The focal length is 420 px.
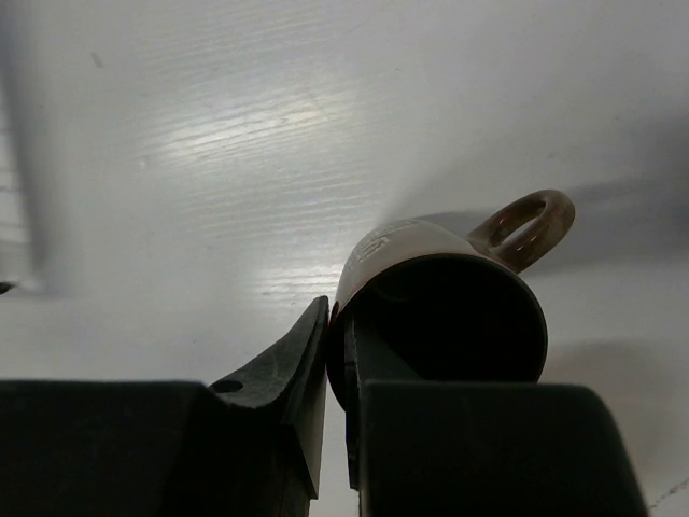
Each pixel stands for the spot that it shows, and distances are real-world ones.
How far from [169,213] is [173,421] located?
233 mm

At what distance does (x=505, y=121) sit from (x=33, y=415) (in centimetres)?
20.0

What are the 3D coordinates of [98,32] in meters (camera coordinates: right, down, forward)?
(-0.137, -0.120, 0.225)

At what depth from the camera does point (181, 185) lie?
0.778 feet

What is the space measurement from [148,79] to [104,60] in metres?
0.03

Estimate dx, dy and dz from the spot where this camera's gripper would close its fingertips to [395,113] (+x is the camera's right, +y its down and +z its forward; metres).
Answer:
(0.026, -0.087, 0.053)

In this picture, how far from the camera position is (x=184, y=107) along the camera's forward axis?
22.5 centimetres

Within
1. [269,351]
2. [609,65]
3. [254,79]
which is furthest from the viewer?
[254,79]

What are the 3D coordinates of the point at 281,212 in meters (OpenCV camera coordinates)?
(-0.039, -0.023, 0.229)

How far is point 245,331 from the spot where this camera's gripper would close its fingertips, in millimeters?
122

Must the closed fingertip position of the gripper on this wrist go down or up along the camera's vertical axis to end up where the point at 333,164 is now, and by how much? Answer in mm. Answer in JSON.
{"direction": "up", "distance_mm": 65}

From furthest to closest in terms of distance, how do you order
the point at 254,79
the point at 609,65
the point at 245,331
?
the point at 245,331
the point at 254,79
the point at 609,65

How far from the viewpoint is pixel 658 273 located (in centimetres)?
19.6

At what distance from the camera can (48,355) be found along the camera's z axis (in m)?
0.29

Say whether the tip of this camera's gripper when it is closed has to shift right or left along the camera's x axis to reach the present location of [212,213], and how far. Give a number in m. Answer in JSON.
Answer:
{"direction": "left", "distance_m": 0.074}

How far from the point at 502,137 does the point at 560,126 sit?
2.5 centimetres

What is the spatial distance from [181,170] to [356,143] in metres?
0.10

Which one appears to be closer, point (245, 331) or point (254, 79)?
point (254, 79)

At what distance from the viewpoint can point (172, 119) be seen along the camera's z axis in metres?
0.23

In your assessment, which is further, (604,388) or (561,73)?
(604,388)

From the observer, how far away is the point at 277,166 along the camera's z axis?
0.22 meters

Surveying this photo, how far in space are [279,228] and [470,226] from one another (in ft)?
0.33

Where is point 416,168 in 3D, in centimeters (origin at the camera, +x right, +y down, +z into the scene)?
(3.1, -4.3, 20.7)

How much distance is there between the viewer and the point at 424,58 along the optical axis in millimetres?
194

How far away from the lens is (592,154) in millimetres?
189

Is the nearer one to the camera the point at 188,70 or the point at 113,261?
the point at 188,70

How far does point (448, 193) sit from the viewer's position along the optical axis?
207mm
